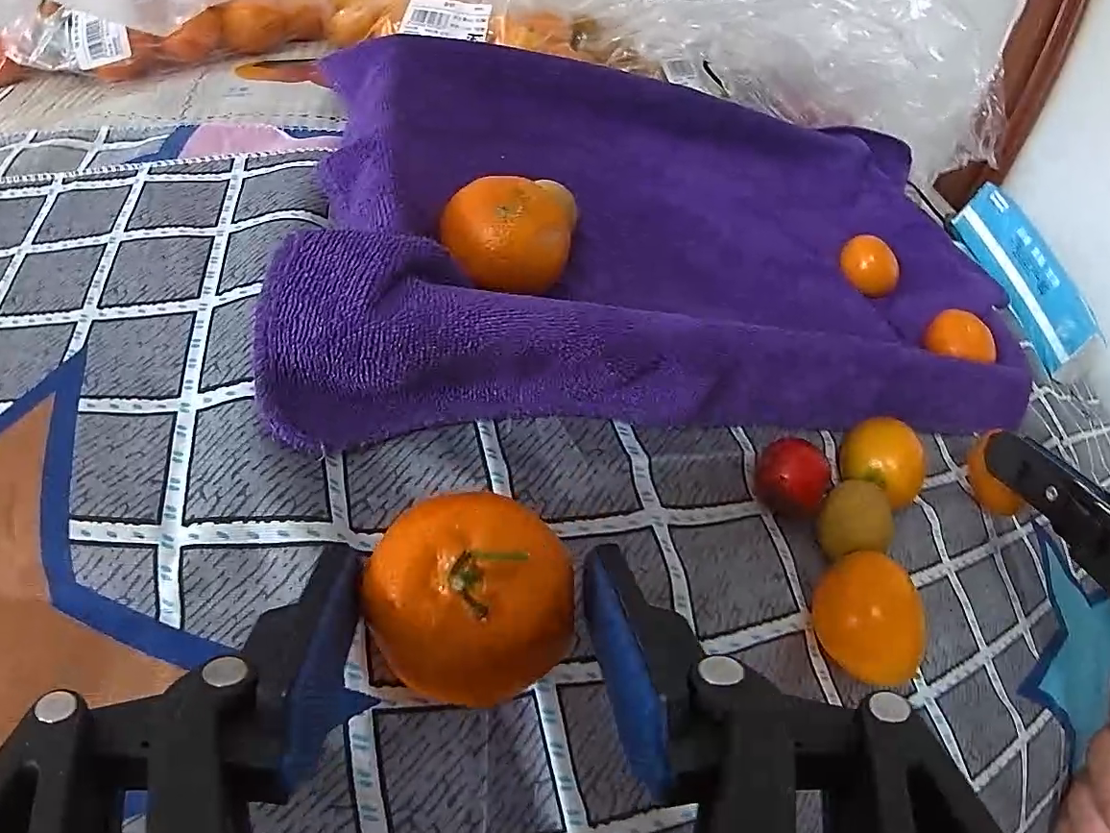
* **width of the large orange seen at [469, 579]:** 4.0 centimeters
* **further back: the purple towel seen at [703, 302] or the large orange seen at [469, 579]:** the purple towel
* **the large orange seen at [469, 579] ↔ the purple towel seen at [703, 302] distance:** 16.0 centimeters
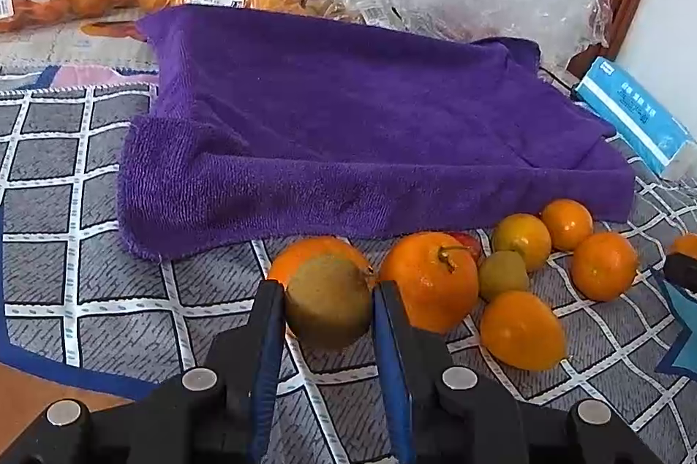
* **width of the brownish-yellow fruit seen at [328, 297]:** 2.2 centimeters
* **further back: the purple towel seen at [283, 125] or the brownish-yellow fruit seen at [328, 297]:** the purple towel
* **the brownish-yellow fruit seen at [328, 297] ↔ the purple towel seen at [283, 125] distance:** 17.3 centimeters
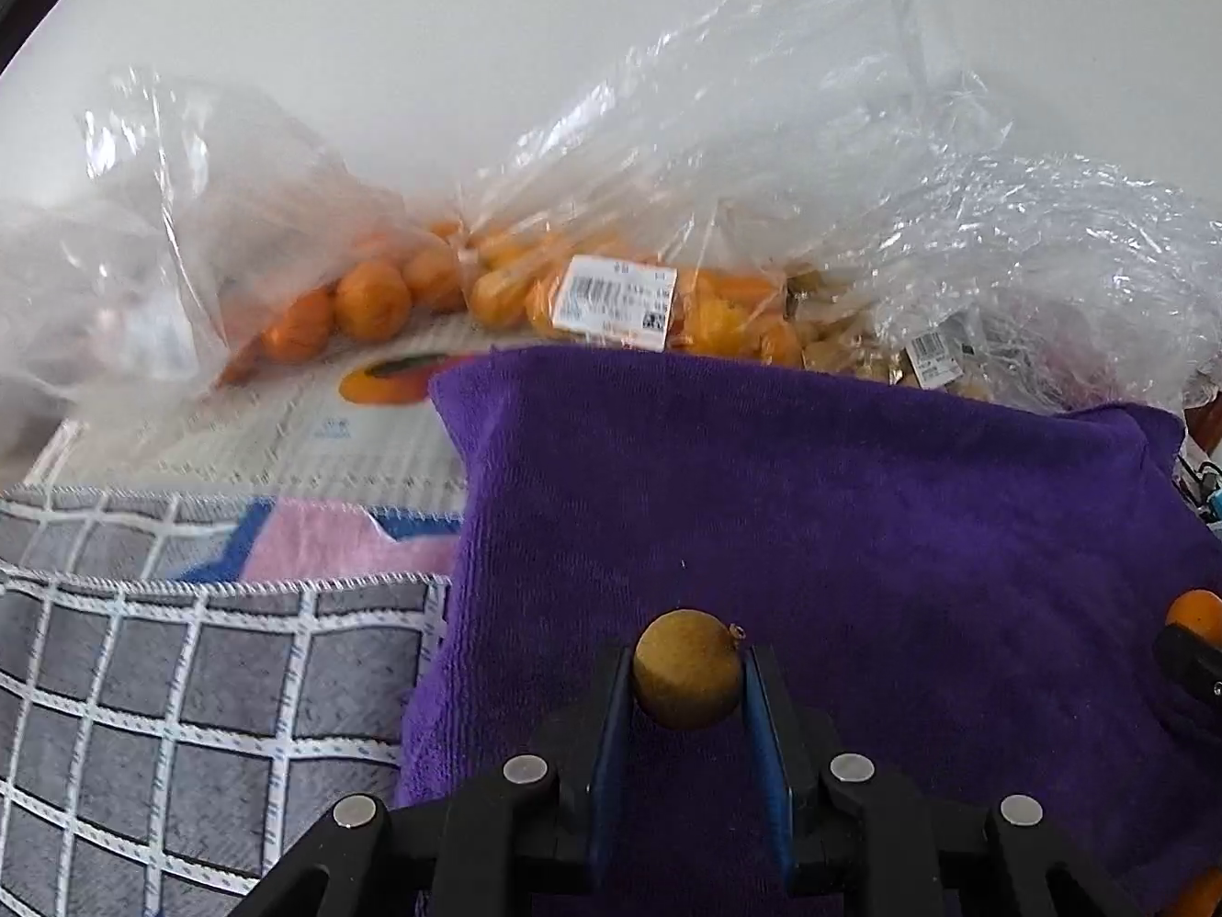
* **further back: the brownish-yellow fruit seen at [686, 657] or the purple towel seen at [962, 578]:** the purple towel
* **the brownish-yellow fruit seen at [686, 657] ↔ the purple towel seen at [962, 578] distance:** 13.2 centimeters
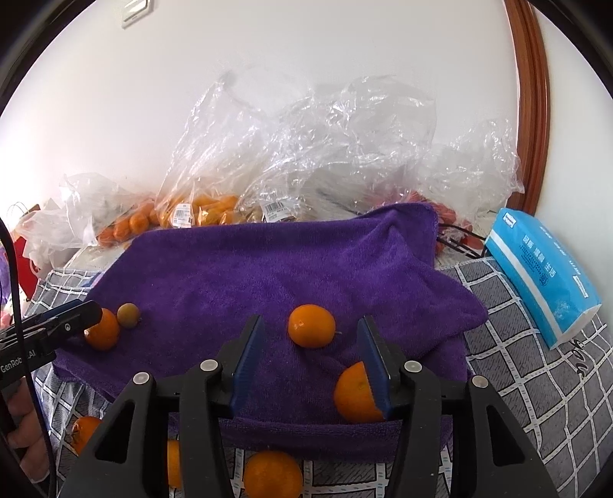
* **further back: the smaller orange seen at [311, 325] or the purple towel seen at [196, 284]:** the purple towel
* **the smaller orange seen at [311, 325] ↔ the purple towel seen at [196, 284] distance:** 14.2 centimeters
